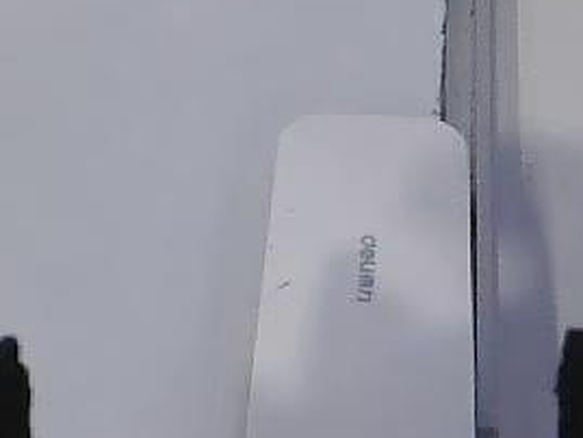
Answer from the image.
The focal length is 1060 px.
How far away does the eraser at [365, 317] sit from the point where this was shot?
~12.0in
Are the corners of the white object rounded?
Yes, its visible corners are rounded.
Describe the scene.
A flat, pale object with small dark lettering and a few dark marks lies against a plain, light surface. A greyish strip runs along the right side, and dark gripper tips show at the lower left and right edges.
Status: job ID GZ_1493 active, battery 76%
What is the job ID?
GZ_1493
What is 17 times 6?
102
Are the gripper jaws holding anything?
No, the jaws are apart with nothing held between them.
